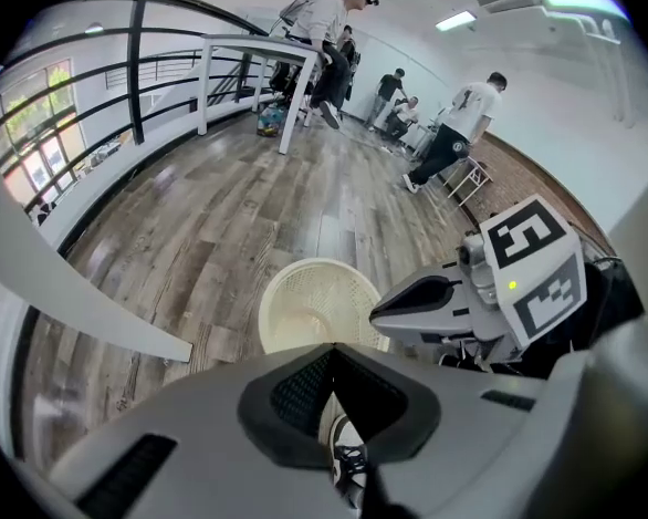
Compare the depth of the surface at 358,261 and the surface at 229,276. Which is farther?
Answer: surface at 358,261
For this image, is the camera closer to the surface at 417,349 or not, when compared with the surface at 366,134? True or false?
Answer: True.
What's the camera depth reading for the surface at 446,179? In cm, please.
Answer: 271.6
